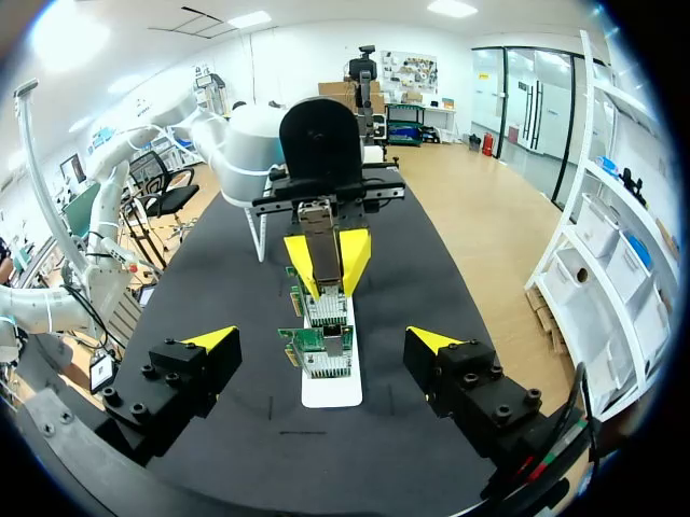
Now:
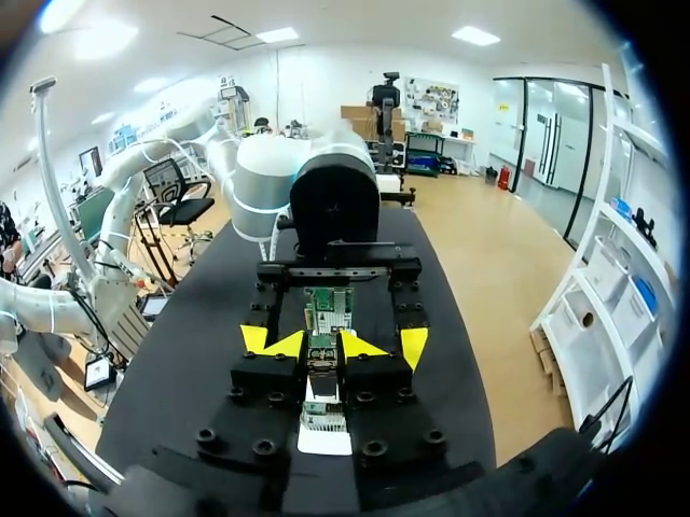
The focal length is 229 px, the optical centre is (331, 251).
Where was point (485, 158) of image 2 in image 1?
[468, 126]
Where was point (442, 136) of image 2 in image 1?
[422, 106]
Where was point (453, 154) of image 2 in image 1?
[435, 123]
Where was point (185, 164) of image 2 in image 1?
[167, 156]
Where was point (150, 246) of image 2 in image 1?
[139, 239]
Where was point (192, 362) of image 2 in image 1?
[190, 329]
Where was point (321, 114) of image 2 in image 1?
[299, 93]
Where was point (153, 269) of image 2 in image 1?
[145, 260]
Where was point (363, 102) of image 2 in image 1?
[340, 78]
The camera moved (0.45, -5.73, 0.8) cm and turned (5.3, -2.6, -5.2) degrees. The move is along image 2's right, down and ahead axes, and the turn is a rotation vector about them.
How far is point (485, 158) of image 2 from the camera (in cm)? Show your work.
Same point in image 1: (468, 126)
Lens distortion: too large to triangulate
Depth by eye ~ 351.3 cm
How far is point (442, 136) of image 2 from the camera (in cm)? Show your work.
Same point in image 1: (422, 106)
Lens distortion: too large to triangulate
Depth by eye ~ 336.4 cm
